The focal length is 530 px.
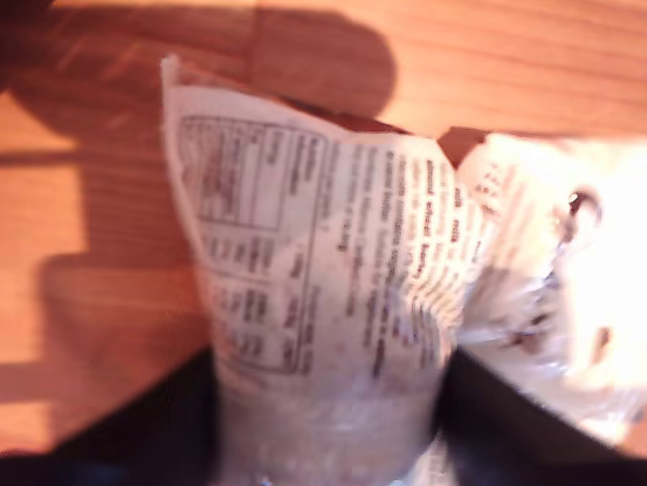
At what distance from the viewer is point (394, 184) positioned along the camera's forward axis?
0.09 meters

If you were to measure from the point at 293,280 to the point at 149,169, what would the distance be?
5.5 cm

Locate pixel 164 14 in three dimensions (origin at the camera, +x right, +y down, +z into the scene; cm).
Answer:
(-3.6, -5.1, 12.0)

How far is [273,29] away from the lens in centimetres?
12.2

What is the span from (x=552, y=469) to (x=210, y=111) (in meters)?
0.08

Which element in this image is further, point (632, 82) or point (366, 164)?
point (632, 82)

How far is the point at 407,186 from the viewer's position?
0.304 ft

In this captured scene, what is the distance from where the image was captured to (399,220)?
9.2cm

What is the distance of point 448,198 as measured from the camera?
94 mm

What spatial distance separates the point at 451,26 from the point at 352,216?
6.2 cm

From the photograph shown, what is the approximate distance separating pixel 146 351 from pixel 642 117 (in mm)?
138

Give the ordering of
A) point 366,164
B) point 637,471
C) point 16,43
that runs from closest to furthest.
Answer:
1. point 637,471
2. point 366,164
3. point 16,43

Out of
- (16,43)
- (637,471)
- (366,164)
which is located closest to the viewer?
(637,471)

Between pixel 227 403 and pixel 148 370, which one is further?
pixel 148 370

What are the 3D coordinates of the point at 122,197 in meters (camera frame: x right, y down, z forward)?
(-0.048, -0.011, 0.127)

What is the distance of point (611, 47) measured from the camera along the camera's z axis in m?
0.13

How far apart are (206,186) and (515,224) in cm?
6.8

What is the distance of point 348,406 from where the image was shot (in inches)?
3.70

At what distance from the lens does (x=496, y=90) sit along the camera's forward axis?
0.423ft

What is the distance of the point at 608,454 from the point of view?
0.08 meters

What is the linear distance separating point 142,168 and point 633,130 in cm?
12.1

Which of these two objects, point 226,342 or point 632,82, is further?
point 632,82

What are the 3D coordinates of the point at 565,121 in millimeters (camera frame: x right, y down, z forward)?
(60, -30, 132)
